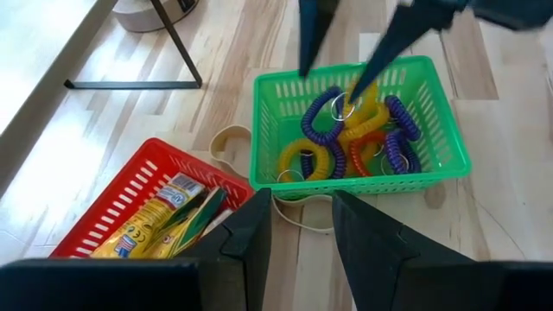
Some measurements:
Check whether the red basket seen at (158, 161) sits less than 9 cm away from the jaw tips. No
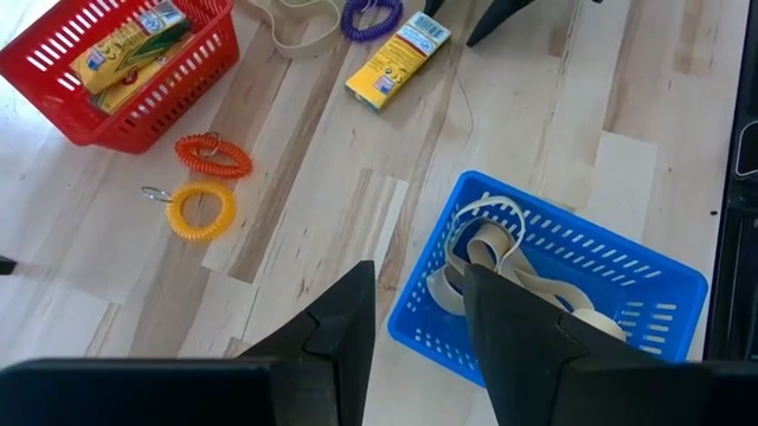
Check whether the red basket seen at (79, 21) sits less than 20 cm away from the jaw tips. No
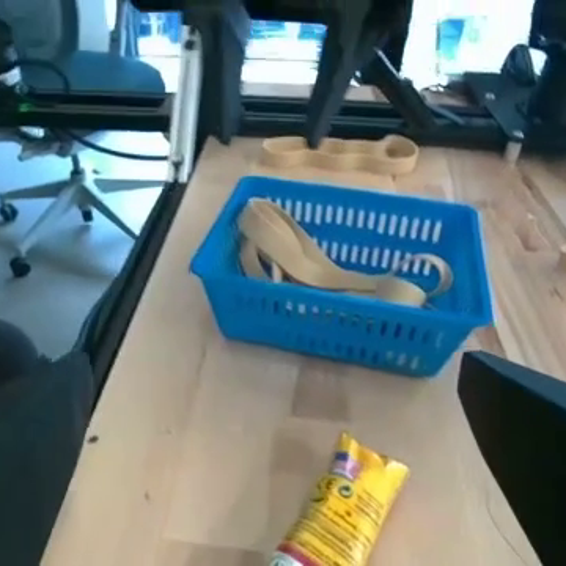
Check whether the yellow packet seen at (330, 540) sits less than 7 cm away from the jaw tips. No
